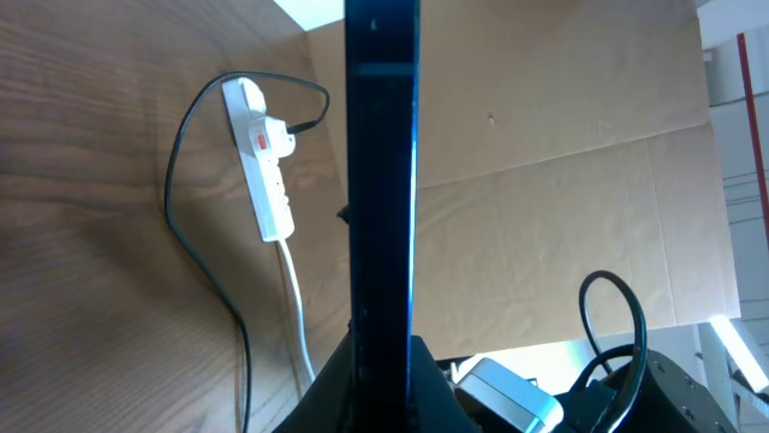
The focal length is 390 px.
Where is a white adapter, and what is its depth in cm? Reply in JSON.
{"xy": [266, 143], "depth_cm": 46.5}
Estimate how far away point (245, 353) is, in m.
0.418
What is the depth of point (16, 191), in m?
0.224
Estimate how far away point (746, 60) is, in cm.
302.6
